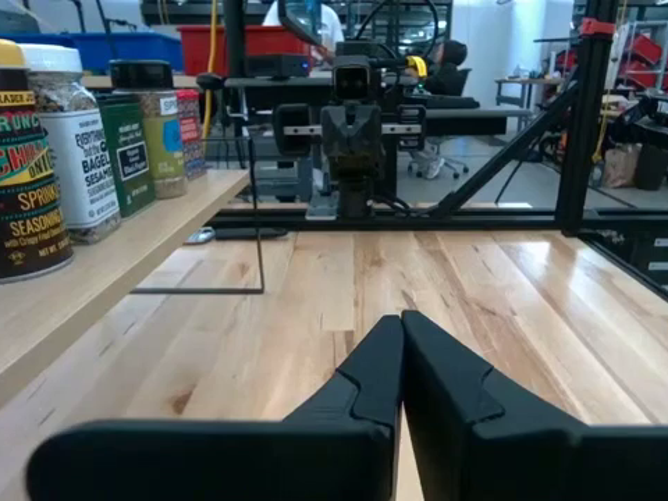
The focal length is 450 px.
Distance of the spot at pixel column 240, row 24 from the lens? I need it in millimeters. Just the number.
1117

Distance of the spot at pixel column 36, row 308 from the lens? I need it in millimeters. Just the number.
208

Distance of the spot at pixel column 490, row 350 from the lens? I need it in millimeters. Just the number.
426

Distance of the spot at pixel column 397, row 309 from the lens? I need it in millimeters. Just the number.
506

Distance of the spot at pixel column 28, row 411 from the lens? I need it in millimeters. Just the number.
369

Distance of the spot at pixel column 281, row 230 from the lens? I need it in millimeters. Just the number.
776

